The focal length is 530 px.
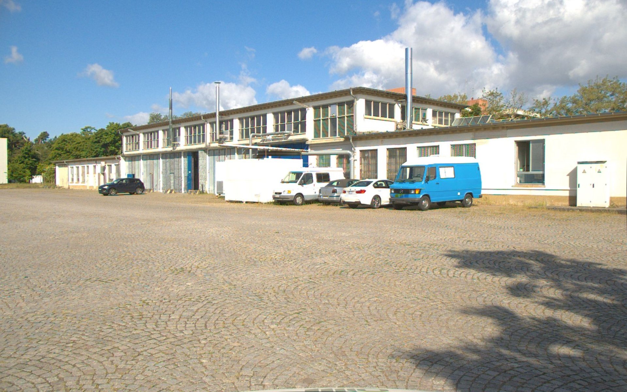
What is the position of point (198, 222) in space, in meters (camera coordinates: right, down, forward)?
(-4.04, 0.96, 17.77)

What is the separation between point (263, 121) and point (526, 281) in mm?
37942

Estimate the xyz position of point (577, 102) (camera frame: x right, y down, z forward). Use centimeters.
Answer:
(3418, -1137, 6959)

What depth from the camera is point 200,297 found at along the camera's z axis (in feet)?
22.9

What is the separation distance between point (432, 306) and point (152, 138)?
57.5 metres

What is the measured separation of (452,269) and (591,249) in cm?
474

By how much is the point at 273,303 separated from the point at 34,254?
6.17m

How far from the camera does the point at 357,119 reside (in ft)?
120

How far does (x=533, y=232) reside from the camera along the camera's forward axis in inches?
600

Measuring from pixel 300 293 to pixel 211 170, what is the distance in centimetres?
4495

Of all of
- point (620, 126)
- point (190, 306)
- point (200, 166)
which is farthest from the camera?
point (200, 166)

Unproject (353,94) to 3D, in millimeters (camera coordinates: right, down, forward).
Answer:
(2419, -6492, 36629)

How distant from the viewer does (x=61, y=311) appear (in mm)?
6029

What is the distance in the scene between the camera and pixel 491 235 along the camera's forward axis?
1451cm

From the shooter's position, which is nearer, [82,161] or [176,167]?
[176,167]

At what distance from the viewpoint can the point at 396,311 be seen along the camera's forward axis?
257 inches

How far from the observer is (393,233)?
14636 mm

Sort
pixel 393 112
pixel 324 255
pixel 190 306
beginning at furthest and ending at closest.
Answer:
1. pixel 393 112
2. pixel 324 255
3. pixel 190 306

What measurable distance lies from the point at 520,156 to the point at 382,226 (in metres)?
15.2

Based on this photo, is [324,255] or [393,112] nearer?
[324,255]

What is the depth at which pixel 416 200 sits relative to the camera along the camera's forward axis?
2433cm

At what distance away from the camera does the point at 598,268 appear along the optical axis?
32.2ft

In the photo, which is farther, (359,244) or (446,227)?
(446,227)
